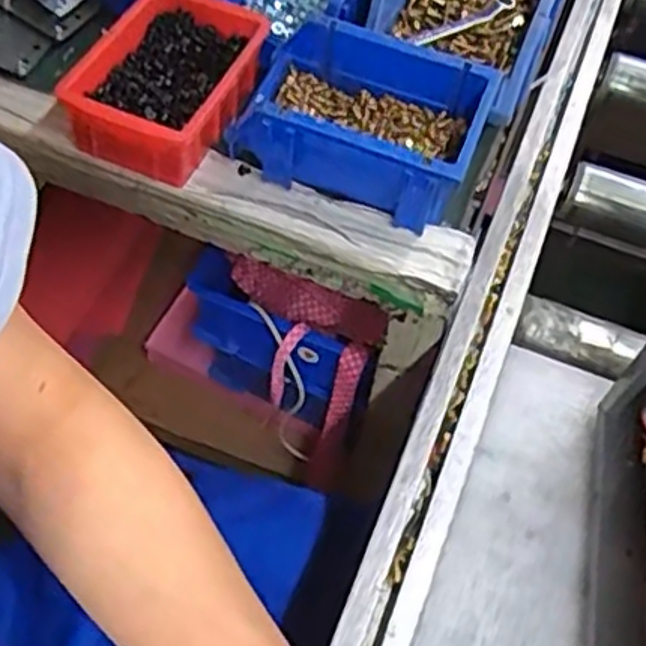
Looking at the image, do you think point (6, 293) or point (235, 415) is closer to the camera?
point (6, 293)

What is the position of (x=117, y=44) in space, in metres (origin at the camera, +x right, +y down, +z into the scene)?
(-0.150, -0.203, 0.602)

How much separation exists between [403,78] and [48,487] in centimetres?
36.1

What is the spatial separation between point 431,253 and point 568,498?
17.5 cm

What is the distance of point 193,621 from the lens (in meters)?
0.355

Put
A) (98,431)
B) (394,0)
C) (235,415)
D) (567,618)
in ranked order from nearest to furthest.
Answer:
1. (98,431)
2. (567,618)
3. (394,0)
4. (235,415)

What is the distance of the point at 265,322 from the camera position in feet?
2.381

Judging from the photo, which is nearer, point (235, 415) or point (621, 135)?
point (621, 135)

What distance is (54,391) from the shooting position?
1.208ft

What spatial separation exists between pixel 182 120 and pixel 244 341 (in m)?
0.262

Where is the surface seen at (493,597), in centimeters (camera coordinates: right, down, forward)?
(9.3, 15.0, 46.8)

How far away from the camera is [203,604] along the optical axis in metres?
0.358

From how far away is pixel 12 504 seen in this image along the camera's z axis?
1.272 feet

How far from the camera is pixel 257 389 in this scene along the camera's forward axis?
842 mm

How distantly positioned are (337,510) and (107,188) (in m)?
0.328

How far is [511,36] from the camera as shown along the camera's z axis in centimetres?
61.6

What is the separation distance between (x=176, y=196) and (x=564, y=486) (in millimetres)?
313

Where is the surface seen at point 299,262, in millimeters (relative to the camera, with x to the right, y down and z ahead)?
(-16, -42, 573)

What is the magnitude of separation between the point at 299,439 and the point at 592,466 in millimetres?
400

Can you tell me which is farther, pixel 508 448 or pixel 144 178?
pixel 144 178

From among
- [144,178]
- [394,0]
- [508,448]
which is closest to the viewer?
[508,448]

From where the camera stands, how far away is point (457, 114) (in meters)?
0.572

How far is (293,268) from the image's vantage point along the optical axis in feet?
1.902
